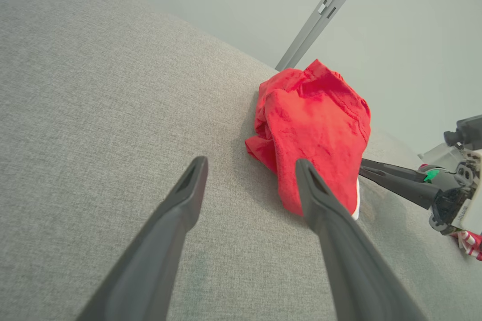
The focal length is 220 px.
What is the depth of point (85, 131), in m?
0.159
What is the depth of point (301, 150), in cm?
19.2
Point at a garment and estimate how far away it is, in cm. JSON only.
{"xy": [313, 129], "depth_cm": 19.1}
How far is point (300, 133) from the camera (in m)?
0.190
